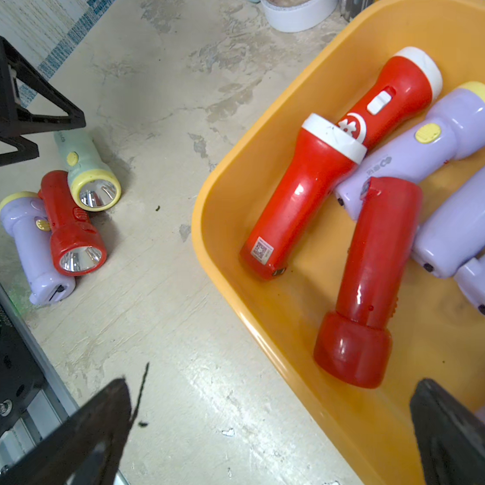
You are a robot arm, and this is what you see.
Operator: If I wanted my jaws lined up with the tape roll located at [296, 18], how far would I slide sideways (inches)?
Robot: 0.9 in right to line up with the tape roll located at [296, 18].
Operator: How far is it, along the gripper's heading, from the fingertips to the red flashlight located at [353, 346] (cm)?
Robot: Looks like 6.8 cm.
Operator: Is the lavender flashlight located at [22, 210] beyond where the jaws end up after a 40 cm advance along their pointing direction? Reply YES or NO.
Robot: NO
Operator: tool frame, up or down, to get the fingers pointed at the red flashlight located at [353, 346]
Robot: To aim directly at the red flashlight located at [353, 346], the end effector must shift, in its own frame, down.
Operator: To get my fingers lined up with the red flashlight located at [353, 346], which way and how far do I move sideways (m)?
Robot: 0.048 m right to line up with the red flashlight located at [353, 346].
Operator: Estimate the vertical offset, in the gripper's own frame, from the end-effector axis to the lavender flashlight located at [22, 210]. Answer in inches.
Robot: The gripper's vertical error to the lavender flashlight located at [22, 210], expressed in its own frame, is 1.2 in down.
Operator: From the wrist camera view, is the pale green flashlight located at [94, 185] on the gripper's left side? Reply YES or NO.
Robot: YES
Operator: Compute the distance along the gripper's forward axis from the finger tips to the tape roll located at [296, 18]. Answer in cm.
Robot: 32.6 cm in the pointing direction.
